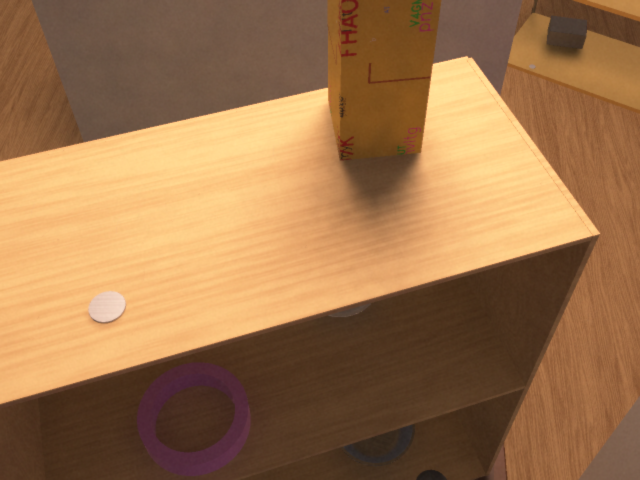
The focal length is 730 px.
Compute the depth of the coin at pixel 107,307 in camera coordinates.
Options: 844 mm | 478 mm
478 mm
The spot at 605,320 vs the spot at 170,172: is the first one farther from the camera?
Options: No | Yes
Yes
Which lies at a shorter distance from the camera: the spot at 476,441 or the spot at 415,9?
Options: the spot at 476,441 | the spot at 415,9
the spot at 415,9
I'm wondering how far the spot at 170,172 is from the coin at pixel 107,307.
Options: 278 mm | 85 mm | 187 mm | 126 mm
126 mm
Depth of the spot at 46,94 from the viewer?
Options: 4517 mm | 2362 mm
2362 mm
Calculate the distance from the spot at 476,441 to the spot at 415,9.
Options: 919 mm | 364 mm | 229 mm | 579 mm
579 mm
2000 mm — is the spot at 318,85 closer than that to the camera?
Options: No | Yes
Yes
